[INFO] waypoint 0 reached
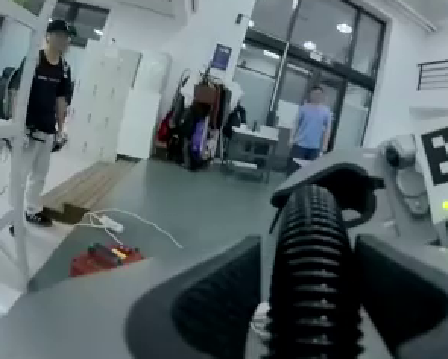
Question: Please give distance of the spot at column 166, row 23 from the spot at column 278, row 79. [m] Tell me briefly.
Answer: Roughly 2.49 m.

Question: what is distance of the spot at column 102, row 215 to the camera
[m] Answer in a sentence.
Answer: The depth is 1.93 m.

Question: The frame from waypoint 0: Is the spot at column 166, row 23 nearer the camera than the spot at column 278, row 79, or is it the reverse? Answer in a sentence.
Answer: The closer one is the spot at column 166, row 23.

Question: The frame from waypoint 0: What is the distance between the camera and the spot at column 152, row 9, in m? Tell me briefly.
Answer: About 3.58 m.

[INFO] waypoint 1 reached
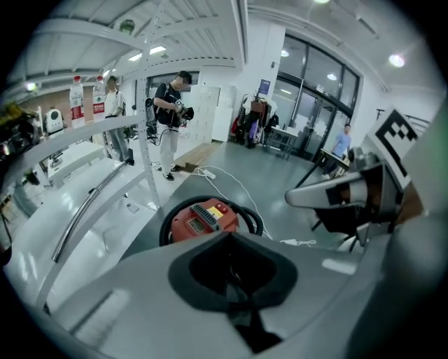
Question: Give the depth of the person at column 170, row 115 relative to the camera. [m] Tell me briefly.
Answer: Somewhere near 1.18 m.

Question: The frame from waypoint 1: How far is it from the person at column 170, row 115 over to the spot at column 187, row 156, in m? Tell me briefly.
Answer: Somewhere around 1.06 m.

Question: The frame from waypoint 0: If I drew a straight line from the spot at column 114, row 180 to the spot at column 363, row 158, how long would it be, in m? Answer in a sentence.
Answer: The distance is about 3.17 m.

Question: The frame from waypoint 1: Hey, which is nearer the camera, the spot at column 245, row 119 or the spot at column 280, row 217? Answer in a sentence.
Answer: It's the spot at column 280, row 217.

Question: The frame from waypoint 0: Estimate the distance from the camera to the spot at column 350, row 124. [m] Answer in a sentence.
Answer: I'd estimate 4.85 m.

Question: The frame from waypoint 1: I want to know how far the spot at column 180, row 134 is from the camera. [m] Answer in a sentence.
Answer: That's 3.76 m.

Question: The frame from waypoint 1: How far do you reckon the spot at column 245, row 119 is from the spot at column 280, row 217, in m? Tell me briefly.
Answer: 2.80 m or so.

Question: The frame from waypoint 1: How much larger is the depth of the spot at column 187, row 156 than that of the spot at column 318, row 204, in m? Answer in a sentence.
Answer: The spot at column 187, row 156 sits 2.06 m further back.

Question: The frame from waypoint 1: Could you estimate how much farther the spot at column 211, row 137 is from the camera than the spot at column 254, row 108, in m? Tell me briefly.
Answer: by 0.75 m

